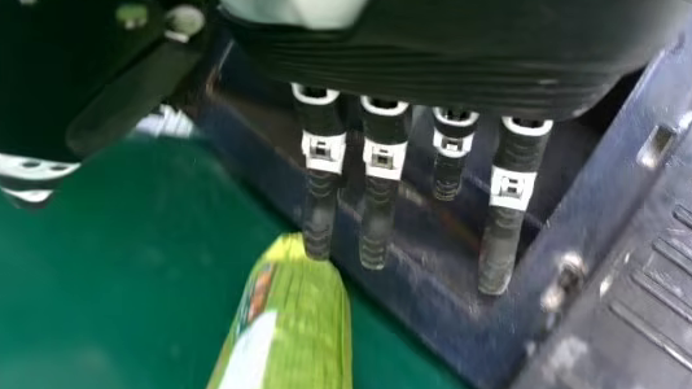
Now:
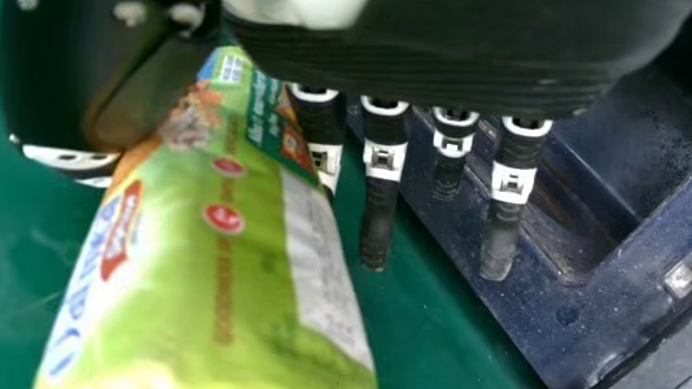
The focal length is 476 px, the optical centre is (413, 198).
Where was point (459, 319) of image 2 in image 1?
[409, 356]
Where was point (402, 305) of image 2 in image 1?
[366, 357]
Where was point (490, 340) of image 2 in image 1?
[434, 365]
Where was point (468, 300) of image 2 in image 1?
[413, 340]
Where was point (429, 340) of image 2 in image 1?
[390, 377]
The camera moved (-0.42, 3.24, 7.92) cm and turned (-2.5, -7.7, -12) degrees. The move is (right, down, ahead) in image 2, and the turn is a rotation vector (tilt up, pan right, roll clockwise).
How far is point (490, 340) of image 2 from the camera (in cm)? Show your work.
Same point in image 1: (434, 365)
Lens distortion: too large to triangulate
Depth ~ 20.7 cm
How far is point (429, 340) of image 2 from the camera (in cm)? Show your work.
Same point in image 1: (390, 377)
Lens distortion: too large to triangulate
Depth ~ 17.9 cm
